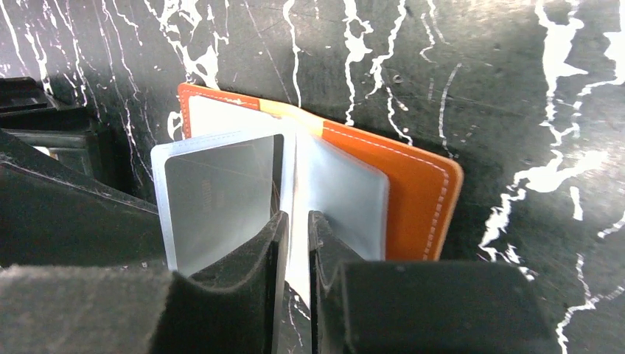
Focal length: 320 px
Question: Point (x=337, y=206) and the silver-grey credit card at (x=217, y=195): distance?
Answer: The distance is about 51 millimetres.

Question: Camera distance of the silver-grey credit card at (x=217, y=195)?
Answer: About 132 millimetres.

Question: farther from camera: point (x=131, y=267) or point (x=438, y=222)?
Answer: It's point (x=131, y=267).

